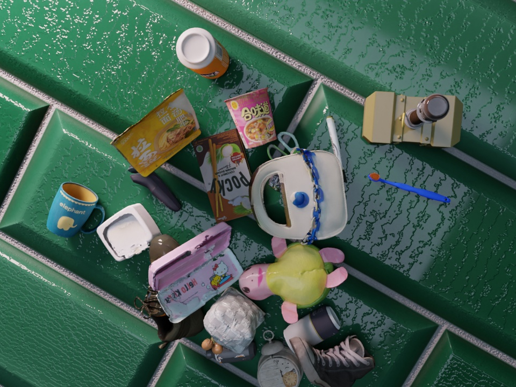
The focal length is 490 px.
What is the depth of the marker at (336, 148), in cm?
106.2
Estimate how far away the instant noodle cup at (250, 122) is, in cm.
103.8
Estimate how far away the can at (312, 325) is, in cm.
107.2
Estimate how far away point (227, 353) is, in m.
1.077
